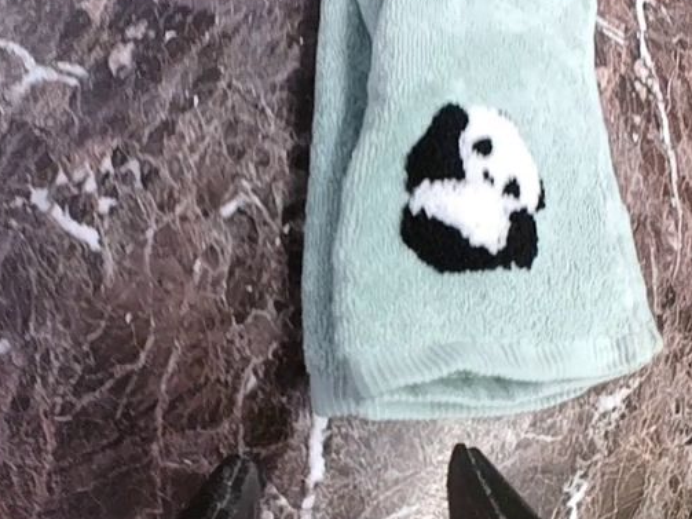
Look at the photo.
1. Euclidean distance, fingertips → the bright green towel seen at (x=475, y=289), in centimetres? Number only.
7.7
